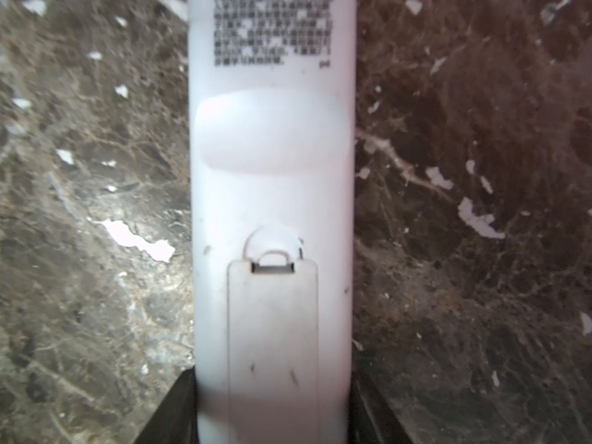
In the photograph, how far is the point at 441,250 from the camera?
0.387 ft

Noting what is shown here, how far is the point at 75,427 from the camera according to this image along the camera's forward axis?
115 millimetres

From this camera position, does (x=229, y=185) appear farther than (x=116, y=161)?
No

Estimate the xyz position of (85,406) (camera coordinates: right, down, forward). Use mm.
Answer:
(-91, 74, 115)

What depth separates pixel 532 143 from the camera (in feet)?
0.384

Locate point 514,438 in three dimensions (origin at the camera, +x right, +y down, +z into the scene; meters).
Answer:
(0.088, 0.083, 0.125)

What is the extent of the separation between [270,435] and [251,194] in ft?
0.204

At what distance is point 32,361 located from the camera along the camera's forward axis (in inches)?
4.41

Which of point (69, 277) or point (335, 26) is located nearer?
point (335, 26)

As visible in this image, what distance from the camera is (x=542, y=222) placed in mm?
119

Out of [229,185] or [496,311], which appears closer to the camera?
[229,185]

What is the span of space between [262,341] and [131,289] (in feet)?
0.224

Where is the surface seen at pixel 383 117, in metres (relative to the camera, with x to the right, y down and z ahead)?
(0.033, -0.037, 0.113)

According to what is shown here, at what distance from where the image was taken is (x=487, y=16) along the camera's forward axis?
0.113m

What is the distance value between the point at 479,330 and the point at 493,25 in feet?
0.357

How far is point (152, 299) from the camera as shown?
11.3 cm

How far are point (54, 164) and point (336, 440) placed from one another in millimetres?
138

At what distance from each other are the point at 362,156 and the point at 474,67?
0.167 ft

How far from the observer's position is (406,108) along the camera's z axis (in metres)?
0.113

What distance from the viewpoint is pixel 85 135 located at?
107mm
